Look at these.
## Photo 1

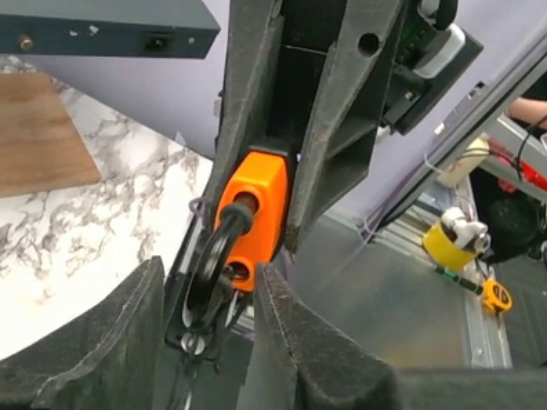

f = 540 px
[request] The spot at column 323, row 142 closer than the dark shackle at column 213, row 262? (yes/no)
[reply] no
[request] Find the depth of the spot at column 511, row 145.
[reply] approximately 0.813 m
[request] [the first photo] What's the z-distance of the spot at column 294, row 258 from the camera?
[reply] approximately 0.853 m
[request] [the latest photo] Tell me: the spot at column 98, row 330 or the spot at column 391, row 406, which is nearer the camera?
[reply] the spot at column 391, row 406
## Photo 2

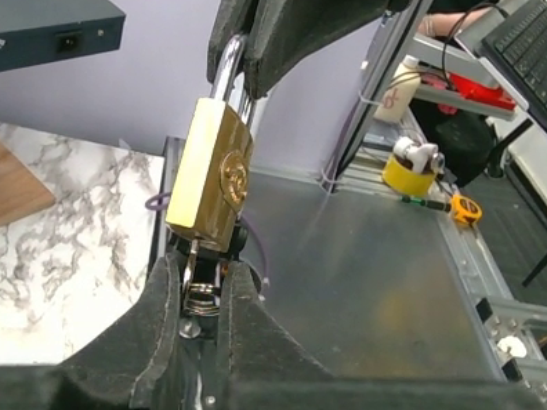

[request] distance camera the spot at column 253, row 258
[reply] approximately 0.798 m
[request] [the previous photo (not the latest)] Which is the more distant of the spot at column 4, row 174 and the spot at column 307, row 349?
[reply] the spot at column 4, row 174
